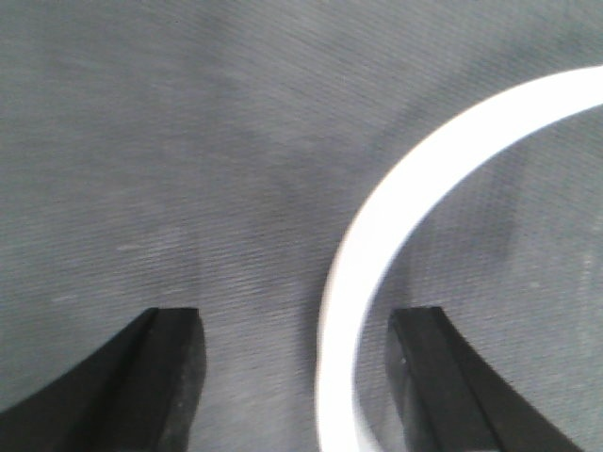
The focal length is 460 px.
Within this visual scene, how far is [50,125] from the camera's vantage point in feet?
0.42

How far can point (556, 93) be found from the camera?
0.12 m

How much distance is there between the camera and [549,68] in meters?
0.12

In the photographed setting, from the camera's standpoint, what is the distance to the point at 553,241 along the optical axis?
13.5 centimetres

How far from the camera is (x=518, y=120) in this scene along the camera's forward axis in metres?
0.12

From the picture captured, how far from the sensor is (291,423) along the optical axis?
14.6 centimetres

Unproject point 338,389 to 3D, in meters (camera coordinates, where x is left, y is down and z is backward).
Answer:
(-0.014, 0.052, -0.133)

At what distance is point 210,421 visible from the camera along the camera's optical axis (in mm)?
147

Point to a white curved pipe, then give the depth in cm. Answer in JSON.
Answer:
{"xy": [424, 160], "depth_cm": 12.6}

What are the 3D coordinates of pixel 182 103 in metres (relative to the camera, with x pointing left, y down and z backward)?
(0.029, -0.028, -0.127)

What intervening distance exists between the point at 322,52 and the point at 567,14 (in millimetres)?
64

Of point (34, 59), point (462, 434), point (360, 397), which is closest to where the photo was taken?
point (462, 434)

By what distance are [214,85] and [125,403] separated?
81mm

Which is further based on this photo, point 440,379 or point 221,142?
point 221,142

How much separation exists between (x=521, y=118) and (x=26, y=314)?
148mm

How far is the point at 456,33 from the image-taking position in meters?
0.12

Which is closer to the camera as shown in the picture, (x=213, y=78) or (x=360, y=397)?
(x=213, y=78)

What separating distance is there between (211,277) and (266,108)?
0.168 feet
